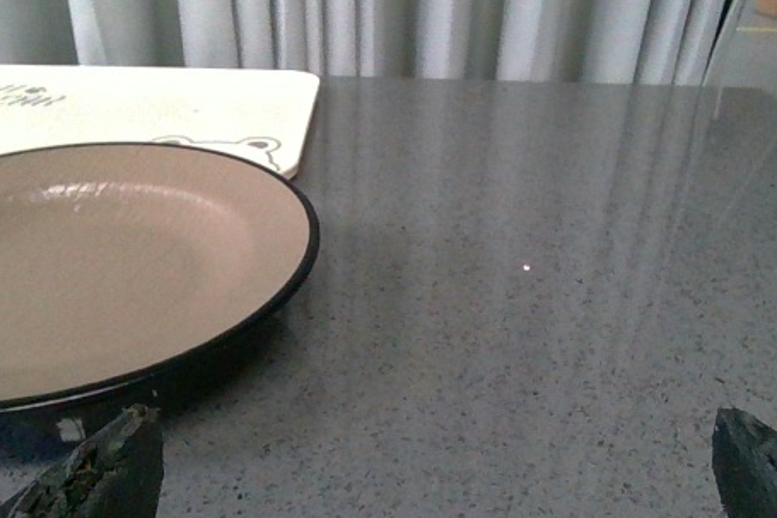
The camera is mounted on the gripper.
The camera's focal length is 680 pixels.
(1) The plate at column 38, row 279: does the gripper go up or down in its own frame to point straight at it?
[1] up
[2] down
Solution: 2
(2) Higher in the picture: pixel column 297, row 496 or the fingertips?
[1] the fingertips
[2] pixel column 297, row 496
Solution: 1
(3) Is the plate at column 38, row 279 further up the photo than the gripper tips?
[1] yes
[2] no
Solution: 1
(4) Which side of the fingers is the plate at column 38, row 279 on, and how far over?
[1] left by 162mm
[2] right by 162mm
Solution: 1
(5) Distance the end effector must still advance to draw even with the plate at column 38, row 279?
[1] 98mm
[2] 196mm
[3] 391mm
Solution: 2
